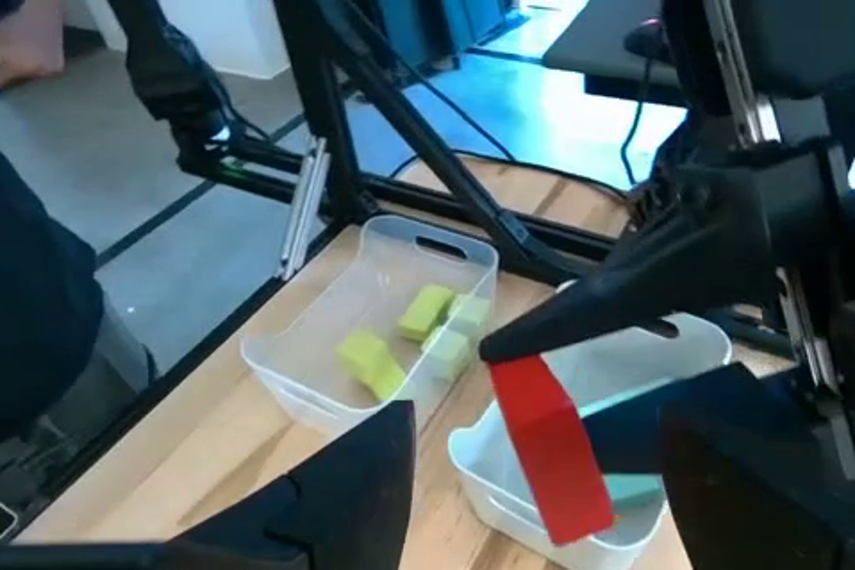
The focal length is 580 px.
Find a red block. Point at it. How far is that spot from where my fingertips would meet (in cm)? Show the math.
Where the fingertips would meet: pixel (544, 420), depth ≈ 10.9 cm
Red block: pixel (538, 408), depth ≈ 12.0 cm
Forward = object depth − fingertip depth = 12.0 − 10.9 = 1.1 cm
Right of the fingertips ≈ 0.0 cm
Down from the fingertips ≈ -0.1 cm
Total distance = √(forward² + right² + down²) = √(1.1² + 0.0² + (-0.1)²) = 1.1 cm
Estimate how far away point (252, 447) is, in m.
0.476
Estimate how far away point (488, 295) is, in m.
0.512
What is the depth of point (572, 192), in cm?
69.4
